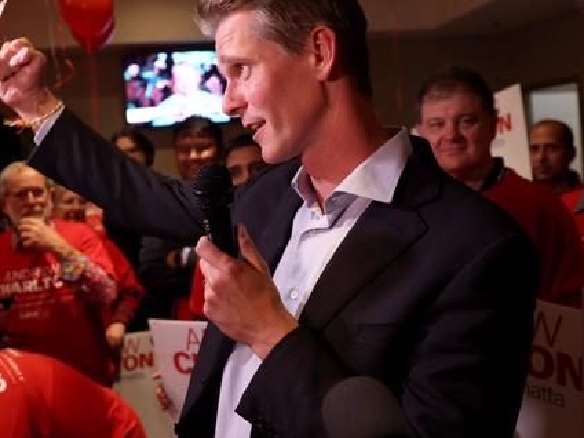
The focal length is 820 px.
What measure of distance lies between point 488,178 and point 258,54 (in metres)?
1.62

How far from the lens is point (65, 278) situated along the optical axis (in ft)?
10.3

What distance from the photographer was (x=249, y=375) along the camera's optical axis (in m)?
1.23

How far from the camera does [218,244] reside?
1036mm

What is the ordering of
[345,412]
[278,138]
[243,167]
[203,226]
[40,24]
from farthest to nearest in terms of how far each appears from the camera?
[40,24] → [243,167] → [203,226] → [278,138] → [345,412]

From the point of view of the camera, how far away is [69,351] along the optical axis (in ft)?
10.5

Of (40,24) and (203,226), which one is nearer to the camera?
(203,226)

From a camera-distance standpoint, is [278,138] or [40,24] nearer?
[278,138]

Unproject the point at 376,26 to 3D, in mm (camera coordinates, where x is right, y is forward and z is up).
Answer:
(841, 8231, 1911)

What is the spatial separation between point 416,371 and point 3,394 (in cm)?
123

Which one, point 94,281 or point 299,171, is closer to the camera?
point 299,171

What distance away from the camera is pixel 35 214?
3369 millimetres

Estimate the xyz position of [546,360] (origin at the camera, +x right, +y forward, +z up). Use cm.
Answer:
(70, 232, -39)

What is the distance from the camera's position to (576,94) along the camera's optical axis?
9.03 m

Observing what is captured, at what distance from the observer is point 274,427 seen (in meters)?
1.03

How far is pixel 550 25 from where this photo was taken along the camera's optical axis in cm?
851

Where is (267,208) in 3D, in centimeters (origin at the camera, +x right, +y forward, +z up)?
(-4, 142, 2)

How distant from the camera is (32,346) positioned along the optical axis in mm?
3160

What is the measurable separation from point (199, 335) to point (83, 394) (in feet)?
1.51

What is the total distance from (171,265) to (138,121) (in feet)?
17.4

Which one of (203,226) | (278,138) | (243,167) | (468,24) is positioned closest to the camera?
(278,138)

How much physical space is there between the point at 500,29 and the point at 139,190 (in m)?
8.29

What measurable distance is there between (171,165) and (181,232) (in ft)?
24.9
